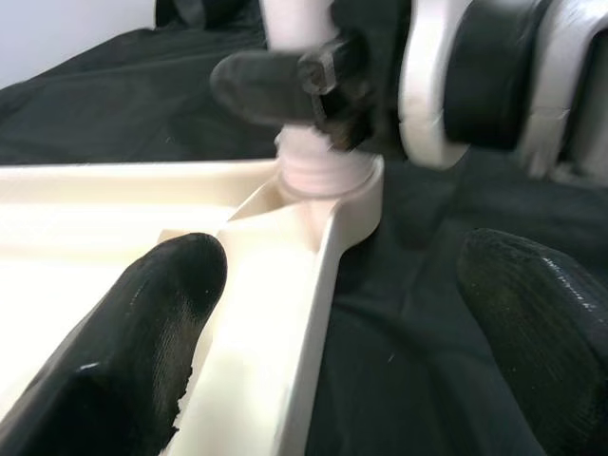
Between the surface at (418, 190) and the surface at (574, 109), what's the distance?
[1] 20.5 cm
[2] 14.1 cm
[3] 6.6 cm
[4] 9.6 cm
2
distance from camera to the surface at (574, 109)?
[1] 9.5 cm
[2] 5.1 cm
1
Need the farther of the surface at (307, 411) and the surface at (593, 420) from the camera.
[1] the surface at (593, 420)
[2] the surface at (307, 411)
2
